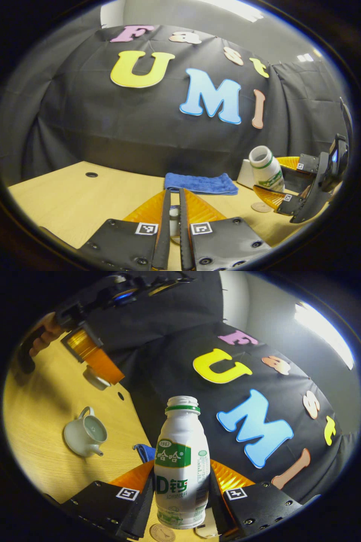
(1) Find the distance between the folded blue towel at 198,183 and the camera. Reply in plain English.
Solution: It's about 0.482 meters away.
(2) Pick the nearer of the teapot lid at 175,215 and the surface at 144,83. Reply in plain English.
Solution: Pretty sure it's the teapot lid at 175,215.
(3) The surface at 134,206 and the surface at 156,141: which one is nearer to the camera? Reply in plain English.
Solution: Pretty sure it's the surface at 134,206.
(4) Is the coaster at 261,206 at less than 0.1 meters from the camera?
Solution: no
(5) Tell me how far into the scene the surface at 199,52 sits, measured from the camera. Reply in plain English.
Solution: Roughly 0.643 meters.
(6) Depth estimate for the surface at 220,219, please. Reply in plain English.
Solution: Depth: 0.065 meters.
